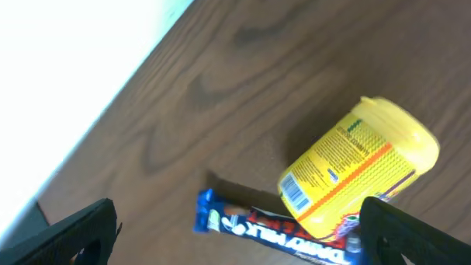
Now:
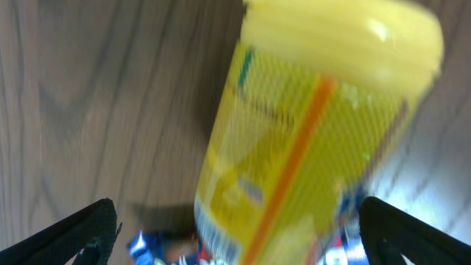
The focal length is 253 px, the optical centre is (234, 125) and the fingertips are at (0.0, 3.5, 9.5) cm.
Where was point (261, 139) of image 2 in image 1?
[349, 154]
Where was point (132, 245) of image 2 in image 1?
[202, 194]
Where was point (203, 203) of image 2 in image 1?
[295, 176]
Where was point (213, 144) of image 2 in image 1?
[317, 152]
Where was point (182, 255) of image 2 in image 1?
[236, 213]
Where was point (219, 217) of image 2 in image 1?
[305, 185]
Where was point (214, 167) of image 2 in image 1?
[313, 161]
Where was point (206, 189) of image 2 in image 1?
[300, 170]
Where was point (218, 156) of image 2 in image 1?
[319, 157]
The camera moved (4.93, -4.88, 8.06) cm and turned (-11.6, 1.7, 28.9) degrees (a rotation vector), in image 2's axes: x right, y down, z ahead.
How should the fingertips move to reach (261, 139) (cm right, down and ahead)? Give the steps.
Same point in image 1: (349, 154)
Lens distortion: small
Corrected for the turn = (349, 154) rotated by (11.6, -1.7, -28.9) degrees = (329, 47)
Shift in y = 47 - 139 = -92 px
Pixels from centre = 47 - 125 = -78 px
Depth = (focal length * move down - pixels from centre * move ahead) / shift = (253 * (-4.88) - (-78) * 8.06) / (-92) = (-1234.64 - (-628.68)) / (-92) = -605.96 / (-92) = 6.6 cm
Right of the camera = (x - centre x) * depth / focal length = (261 - 234) * 6.6 / 253 = 0.7 cm
Down from the camera = (y - centre y) * depth / focal length = (139 - 125) * 6.6 / 253 = 0.4 cm
From the fingertips = (right, down, depth) - fingertips = (0.7, 0.4, 6.6) - (0.0, 3.5, 9.5) = (0.7, -3.1, -2.9) cm
Would closing now pinch that exact spot? no
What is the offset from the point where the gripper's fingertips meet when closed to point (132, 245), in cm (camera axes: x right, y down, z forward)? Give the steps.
Same point in image 1: (202, 194)
Lens distortion: small
Corrected for the turn = (202, 194) rotated by (11.6, -1.7, -28.9) degrees = (220, 152)
Shift in y = 152 - 245 = -93 px
Pixels from centre = 152 - 125 = 27 px
Depth = (focal length * move down - pixels from centre * move ahead) / shift = (253 * (-4.88) - 27 * 8.06) / (-93) = (-1234.64 - 217.62) / (-93) = -1452.26 / (-93) = 15.6 cm
Right of the camera = (x - centre x) * depth / focal length = (132 - 234) * 15.6 / 253 = -6.3 cm
Down from the camera = (y - centre y) * depth / focal length = (245 - 125) * 15.6 / 253 = 7.4 cm
From the fingertips = (right, down, depth) - fingertips = (-6.3, 7.4, 15.6) - (0.0, 3.5, 9.5) = (-6.3, 3.9, 6.1) cm
Would closing now pinch that exact spot? no
